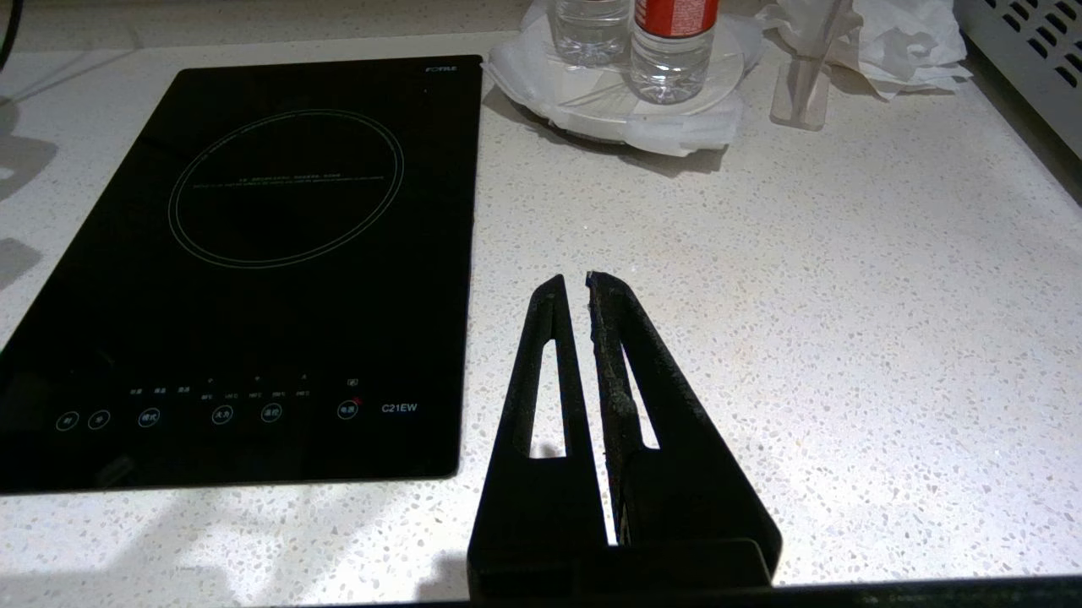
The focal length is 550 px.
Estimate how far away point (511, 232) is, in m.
0.42
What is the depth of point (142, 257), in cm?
41.0
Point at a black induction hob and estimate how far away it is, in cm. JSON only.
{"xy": [234, 353], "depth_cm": 35.7}
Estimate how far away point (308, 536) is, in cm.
29.6
